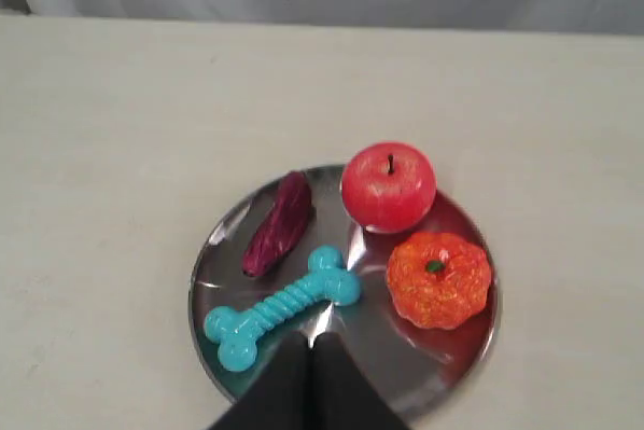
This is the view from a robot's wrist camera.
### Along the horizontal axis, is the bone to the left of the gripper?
Yes

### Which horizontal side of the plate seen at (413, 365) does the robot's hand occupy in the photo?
Left

